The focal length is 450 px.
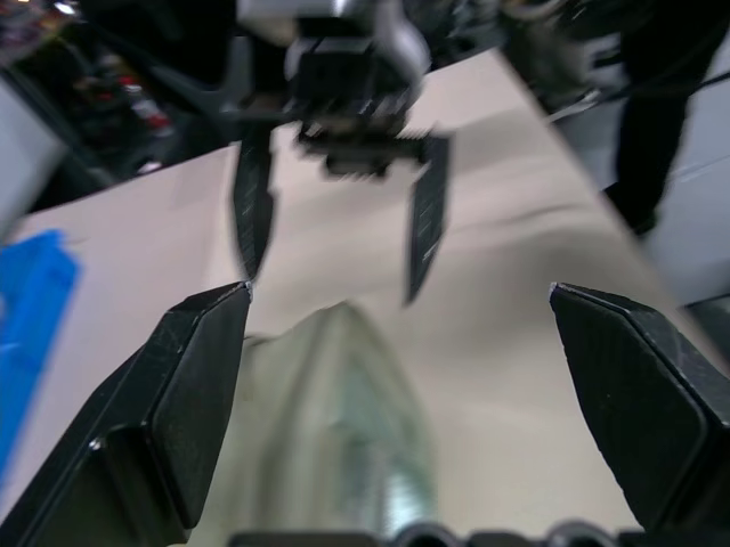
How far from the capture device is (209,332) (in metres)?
0.08

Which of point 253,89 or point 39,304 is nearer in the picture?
point 253,89

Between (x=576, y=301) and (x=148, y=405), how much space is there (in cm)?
8.2

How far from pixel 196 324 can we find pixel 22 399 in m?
0.46

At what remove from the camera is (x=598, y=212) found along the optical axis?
0.36 meters

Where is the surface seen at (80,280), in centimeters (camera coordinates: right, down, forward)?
(-36.2, 0.8, 56.7)

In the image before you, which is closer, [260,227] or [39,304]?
[260,227]

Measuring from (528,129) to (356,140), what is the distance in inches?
12.42

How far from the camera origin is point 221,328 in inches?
3.36

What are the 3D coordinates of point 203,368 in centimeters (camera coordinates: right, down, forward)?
(-2.7, 1.6, 7.4)

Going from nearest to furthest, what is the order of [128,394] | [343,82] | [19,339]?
[128,394], [343,82], [19,339]

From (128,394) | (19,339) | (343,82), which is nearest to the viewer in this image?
(128,394)

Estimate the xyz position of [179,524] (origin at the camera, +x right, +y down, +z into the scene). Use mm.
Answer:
(-29, 39, 69)

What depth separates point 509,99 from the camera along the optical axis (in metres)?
0.50

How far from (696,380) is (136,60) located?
1.08 metres

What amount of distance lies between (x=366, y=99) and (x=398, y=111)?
18 mm

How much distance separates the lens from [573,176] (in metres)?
0.40

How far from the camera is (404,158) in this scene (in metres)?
0.21

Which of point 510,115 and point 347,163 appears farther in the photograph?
point 510,115

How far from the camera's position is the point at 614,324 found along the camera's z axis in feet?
0.26

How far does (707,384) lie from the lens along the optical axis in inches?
2.46

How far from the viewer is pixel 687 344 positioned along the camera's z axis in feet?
0.23

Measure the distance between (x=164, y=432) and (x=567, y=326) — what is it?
82 millimetres
